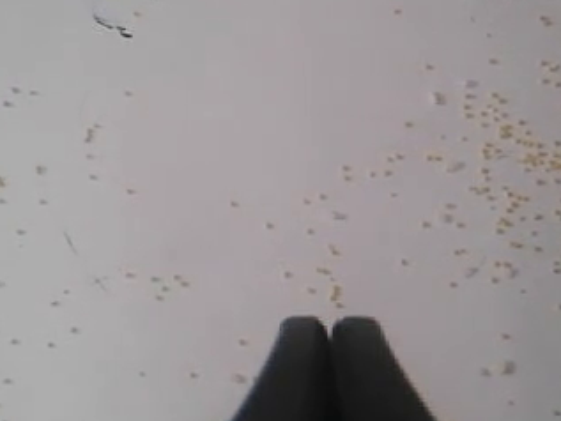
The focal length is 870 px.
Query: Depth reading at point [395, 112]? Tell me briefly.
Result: About 270 millimeters from the camera.
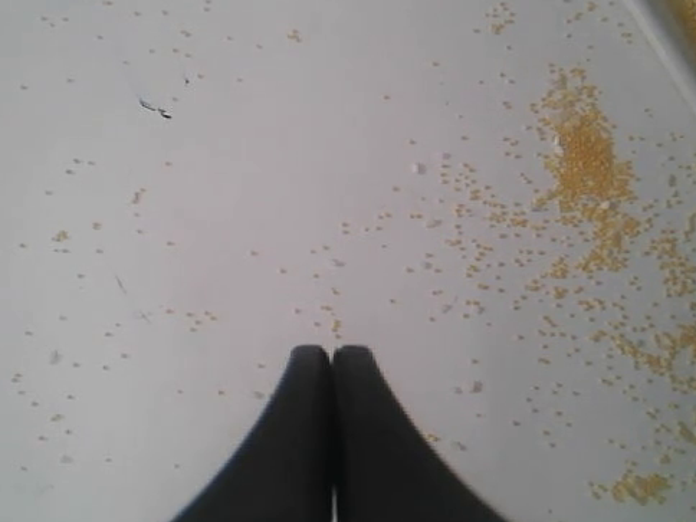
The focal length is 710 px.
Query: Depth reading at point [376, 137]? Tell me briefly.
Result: About 273 millimeters from the camera.
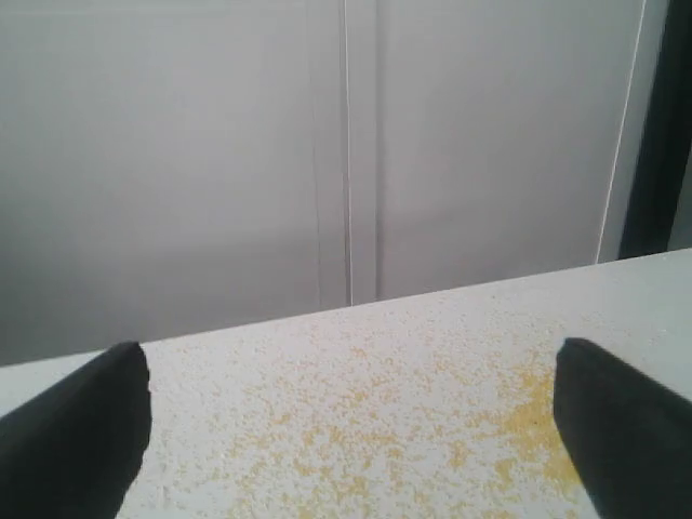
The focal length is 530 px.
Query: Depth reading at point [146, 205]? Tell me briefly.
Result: About 898 millimeters from the camera.
